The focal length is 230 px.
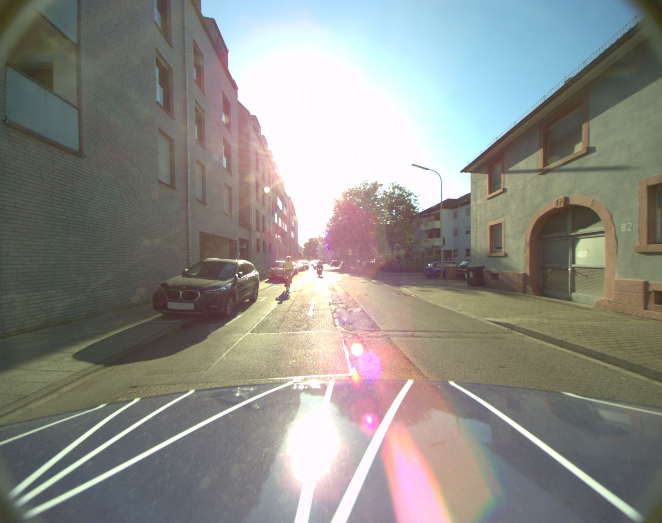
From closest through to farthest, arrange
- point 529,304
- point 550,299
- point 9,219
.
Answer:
1. point 9,219
2. point 529,304
3. point 550,299

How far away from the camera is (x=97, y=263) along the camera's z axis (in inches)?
246

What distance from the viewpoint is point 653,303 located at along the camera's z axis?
5.28m

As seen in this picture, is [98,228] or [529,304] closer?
[98,228]

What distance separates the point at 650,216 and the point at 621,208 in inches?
25.1

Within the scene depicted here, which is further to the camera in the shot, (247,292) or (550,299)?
(550,299)

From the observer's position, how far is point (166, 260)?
9.06m

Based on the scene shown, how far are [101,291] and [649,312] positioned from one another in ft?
44.8

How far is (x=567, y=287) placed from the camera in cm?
786

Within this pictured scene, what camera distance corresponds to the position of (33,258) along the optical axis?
15.9 feet

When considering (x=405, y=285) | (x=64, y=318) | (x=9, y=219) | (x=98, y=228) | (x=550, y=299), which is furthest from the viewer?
(x=405, y=285)

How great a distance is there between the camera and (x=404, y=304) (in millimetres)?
8841

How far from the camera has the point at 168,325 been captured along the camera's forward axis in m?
5.93

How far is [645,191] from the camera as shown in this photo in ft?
17.9

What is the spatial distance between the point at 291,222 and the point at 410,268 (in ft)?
101

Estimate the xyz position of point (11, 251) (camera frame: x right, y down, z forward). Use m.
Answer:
(-6.20, -0.25, 4.49)

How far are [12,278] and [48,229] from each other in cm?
121

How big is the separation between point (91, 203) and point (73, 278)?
2.01m

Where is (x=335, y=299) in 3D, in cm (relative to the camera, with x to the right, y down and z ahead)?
(14, 152, 999)

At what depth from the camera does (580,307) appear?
739 cm

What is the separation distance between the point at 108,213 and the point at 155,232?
189 centimetres

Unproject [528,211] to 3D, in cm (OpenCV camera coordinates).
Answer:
(776, -209, 920)

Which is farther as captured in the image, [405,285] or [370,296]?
[405,285]
